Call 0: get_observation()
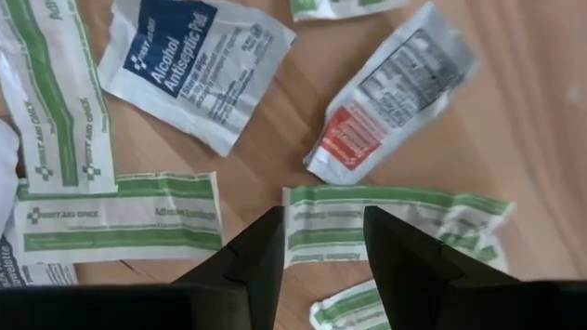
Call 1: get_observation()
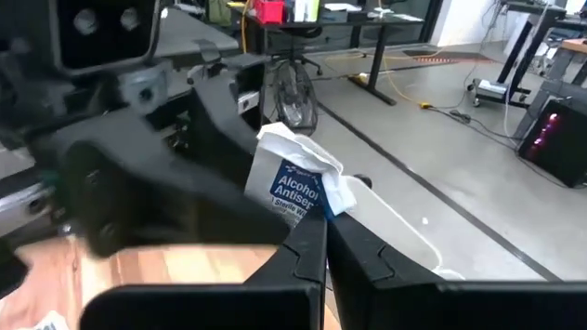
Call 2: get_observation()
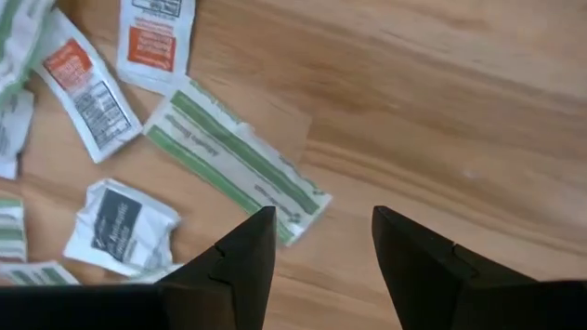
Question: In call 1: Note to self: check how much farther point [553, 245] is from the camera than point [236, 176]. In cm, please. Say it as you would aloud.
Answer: one hundred fifty-one centimetres

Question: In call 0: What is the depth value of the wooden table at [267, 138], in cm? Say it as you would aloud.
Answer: eleven centimetres

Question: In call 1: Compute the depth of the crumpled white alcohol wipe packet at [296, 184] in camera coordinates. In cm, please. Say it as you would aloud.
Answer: eleven centimetres

